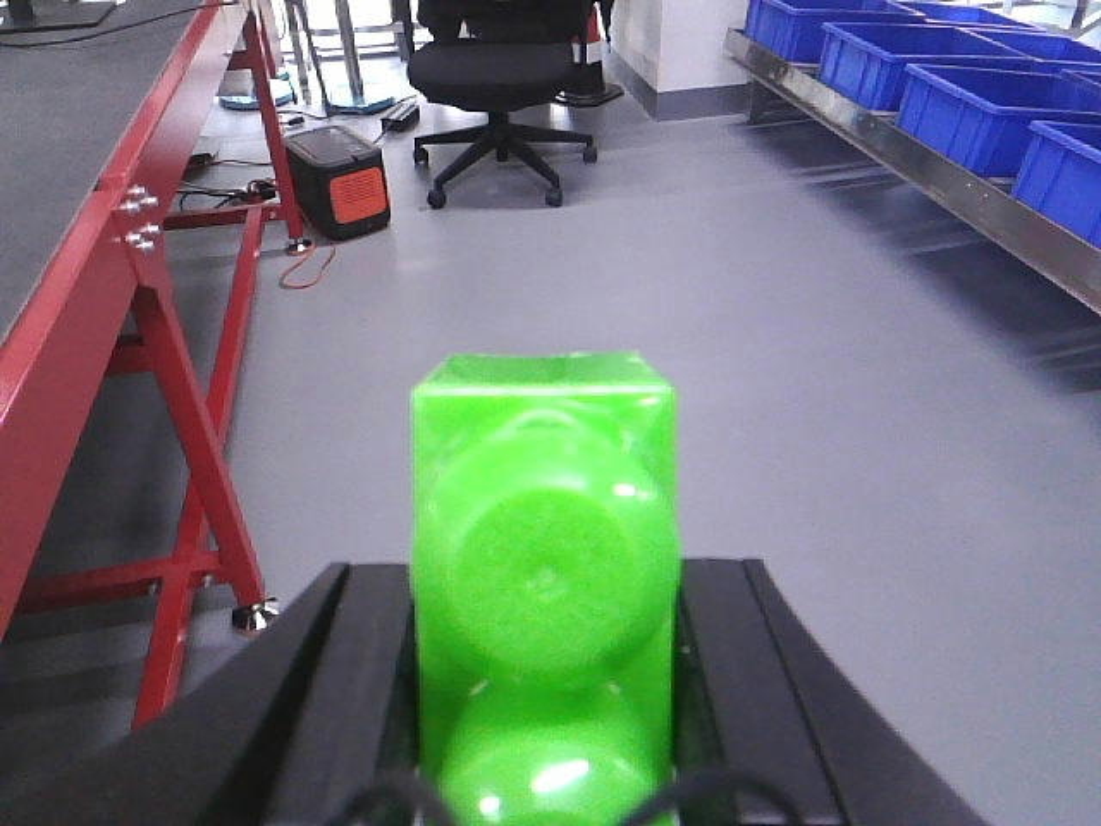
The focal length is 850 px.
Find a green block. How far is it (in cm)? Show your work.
Position in the image: (542, 499)
Endpoints: (412, 589), (678, 589)
Apparent span = 678 - 412 = 266 px
Physical span ≈ 3.0 cm
Distance = focal length * physical span / apparent span = 850 * 3.0 / 266 = 9.6 cm
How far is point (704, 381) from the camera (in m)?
1.915
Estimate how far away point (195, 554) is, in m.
1.326
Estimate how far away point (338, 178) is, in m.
2.388
